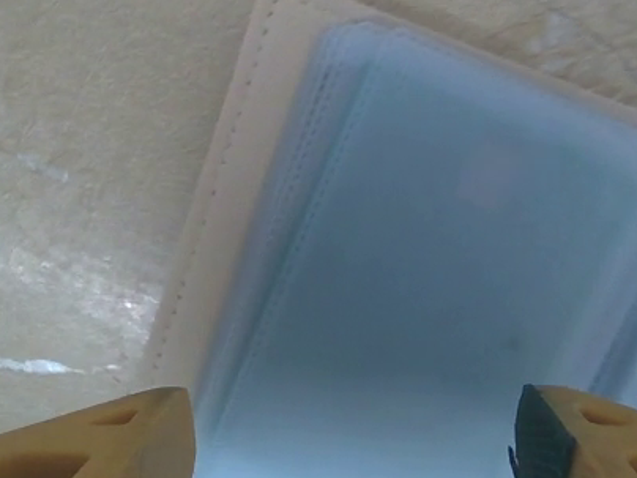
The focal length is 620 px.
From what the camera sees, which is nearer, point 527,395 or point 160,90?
point 527,395

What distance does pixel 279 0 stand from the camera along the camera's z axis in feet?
0.36

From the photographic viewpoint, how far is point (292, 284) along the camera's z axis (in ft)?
0.39

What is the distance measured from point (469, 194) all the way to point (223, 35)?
0.05m

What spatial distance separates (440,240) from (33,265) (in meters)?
0.08

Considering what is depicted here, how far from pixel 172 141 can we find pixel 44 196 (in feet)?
0.09

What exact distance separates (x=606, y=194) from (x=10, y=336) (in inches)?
4.69

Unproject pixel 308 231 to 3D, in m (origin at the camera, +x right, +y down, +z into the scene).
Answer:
(-0.002, -0.002, 0.115)

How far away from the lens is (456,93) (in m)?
0.11

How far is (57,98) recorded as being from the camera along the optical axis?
0.387 ft

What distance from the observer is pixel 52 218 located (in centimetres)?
12.4

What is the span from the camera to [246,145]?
116 millimetres

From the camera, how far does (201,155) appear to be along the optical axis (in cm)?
11.8

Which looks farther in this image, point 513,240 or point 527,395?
point 513,240

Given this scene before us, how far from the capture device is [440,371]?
4.71 inches

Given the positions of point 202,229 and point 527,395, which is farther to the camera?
point 202,229

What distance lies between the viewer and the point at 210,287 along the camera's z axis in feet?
0.41

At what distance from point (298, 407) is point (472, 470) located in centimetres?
3.6

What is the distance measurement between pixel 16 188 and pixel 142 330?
0.121 feet

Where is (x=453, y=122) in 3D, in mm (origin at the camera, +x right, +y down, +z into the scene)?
(24, -21, 109)

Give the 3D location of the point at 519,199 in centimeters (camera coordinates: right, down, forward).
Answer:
(3.7, -0.7, 11.1)
